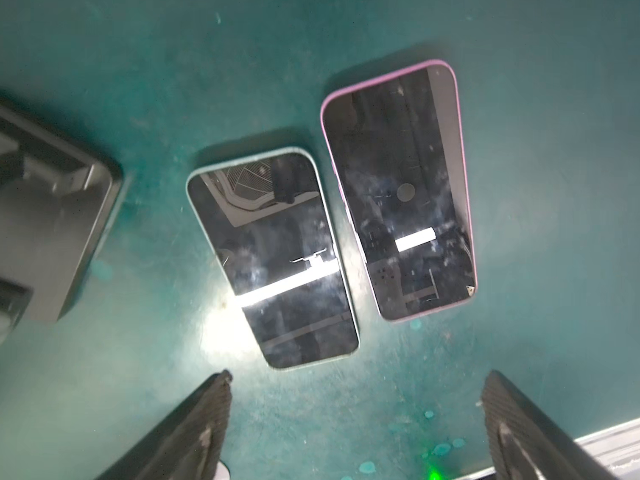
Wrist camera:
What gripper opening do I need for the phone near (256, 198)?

2.8 in

